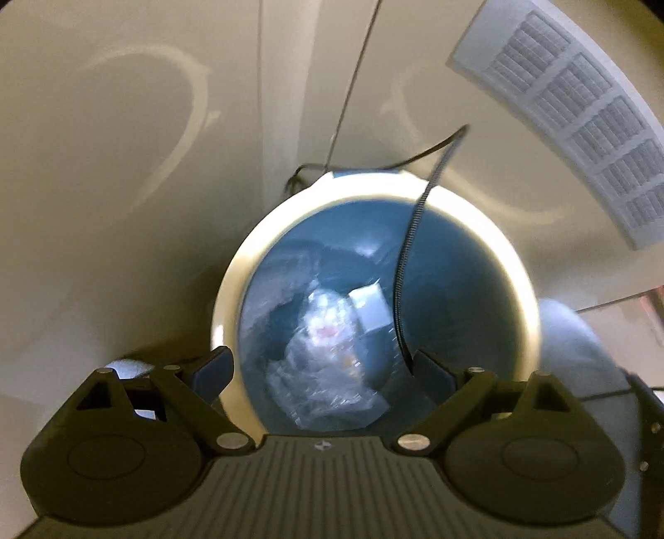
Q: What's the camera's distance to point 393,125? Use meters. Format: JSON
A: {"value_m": 0.296}
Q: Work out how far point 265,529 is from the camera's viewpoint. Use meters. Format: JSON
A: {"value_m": 0.037}
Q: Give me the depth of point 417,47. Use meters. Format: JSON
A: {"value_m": 0.202}
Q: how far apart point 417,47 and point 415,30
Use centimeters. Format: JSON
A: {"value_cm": 1.6}
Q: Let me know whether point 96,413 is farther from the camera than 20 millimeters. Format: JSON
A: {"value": true}
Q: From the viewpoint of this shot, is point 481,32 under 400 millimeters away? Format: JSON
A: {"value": true}
